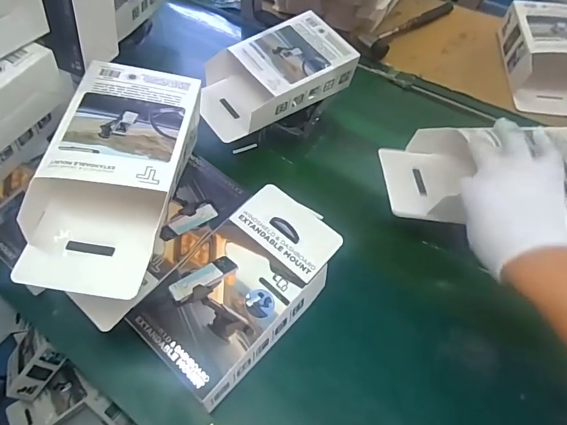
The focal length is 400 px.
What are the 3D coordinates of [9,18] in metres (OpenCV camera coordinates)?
(-0.269, -0.190, 0.365)

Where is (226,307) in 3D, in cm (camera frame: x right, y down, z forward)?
(-6.7, 11.0, 46.2)

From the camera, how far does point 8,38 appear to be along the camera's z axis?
1.235 ft

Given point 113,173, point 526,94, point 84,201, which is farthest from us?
point 526,94

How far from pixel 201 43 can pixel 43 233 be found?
0.680 metres

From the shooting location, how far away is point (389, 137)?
0.776m

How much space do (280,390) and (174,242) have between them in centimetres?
22.6

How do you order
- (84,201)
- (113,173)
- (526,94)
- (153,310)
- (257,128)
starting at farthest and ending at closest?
(526,94) → (257,128) → (153,310) → (84,201) → (113,173)

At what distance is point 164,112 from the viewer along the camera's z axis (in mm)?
427

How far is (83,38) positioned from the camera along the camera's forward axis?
44.1 centimetres

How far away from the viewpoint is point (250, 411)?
0.482 meters

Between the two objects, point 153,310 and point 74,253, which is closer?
point 74,253

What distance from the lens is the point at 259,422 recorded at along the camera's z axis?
48.2 centimetres

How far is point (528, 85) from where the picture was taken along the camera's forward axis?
0.829 m

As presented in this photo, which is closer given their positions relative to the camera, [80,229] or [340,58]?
[80,229]

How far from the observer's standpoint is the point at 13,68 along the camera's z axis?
0.382 m

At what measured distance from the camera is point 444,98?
819mm

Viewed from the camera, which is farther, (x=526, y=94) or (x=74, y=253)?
(x=526, y=94)

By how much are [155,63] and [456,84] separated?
2.025 feet

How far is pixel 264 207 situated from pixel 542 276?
1.000 feet

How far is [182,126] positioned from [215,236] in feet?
0.510

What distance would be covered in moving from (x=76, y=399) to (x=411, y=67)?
116.6cm

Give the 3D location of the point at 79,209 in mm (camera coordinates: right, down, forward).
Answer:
(-218, -3, 409)
